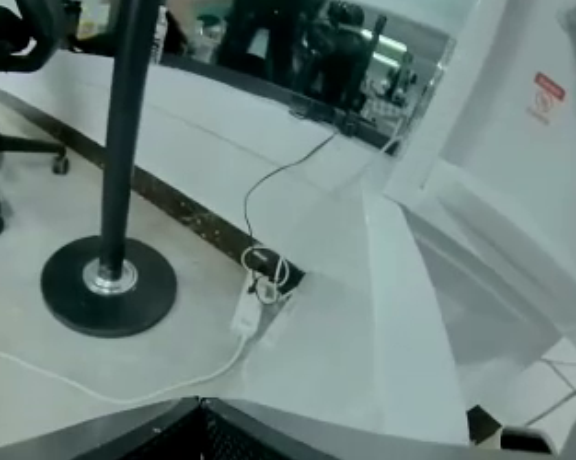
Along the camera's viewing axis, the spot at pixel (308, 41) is 84.4 centimeters out.
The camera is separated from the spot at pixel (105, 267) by 45.3 centimeters.
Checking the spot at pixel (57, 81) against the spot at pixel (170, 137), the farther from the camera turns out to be the spot at pixel (57, 81).
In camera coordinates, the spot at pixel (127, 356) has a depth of 39.0 centimeters.
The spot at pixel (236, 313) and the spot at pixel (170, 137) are 51.5 centimeters apart.
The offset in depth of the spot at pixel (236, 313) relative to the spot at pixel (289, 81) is -32.5 centimeters.
